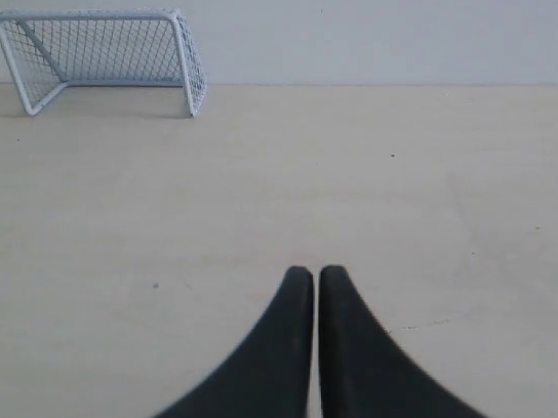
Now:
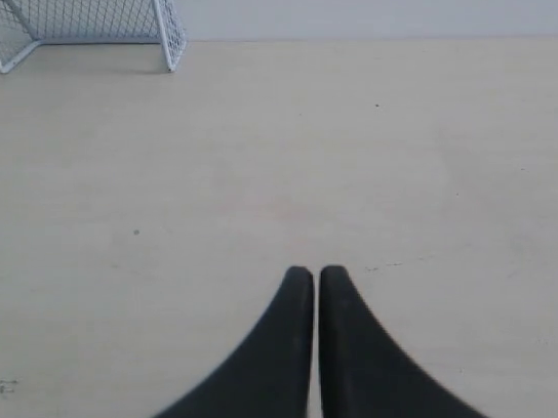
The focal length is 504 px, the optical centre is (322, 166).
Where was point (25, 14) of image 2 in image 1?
[54, 58]
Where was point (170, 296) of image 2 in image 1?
[188, 355]
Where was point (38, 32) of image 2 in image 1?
[66, 74]
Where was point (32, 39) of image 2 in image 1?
[60, 81]
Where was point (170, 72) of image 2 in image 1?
[192, 117]
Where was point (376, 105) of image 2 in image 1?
[392, 155]
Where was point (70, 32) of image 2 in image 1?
[97, 74]
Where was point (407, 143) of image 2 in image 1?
[422, 197]
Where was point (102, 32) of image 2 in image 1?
[127, 75]
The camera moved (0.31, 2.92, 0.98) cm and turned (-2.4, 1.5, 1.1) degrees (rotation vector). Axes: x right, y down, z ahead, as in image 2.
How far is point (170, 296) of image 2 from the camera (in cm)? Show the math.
Match in image 1: (188, 355)
Lens distortion: small
With the camera's turn undone = (188, 355) rotated by (2.4, -1.5, -1.1) degrees = (179, 335)
Parallax in y = 335 − 296 = 39 px
Pixels from centre = 335 − 166 = 169 px
Depth = (focal length × move down − pixels from centre × move ahead) ÷ parallax = (504 × 2.92 − 169 × 0.98) ÷ 39 = (1471.68 − 165.62) ÷ 39 = 1306.06 ÷ 39 = 33.5 cm
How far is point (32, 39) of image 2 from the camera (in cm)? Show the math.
Match in image 1: (60, 81)
Lens distortion: small
With the camera's turn undone = (60, 81) rotated by (2.4, -1.5, -1.1) degrees = (39, 63)
Parallax in y = 63 − 39 = 24 px
Pixels from centre = 63 − 166 = -103 px
Depth = (focal length × move down − pixels from centre × move ahead) ÷ parallax = (504 × 2.92 − (-103) × 0.98) ÷ 24 = (1471.68 − (-100.94)) ÷ 24 = 1572.62 ÷ 24 = 65.5 cm
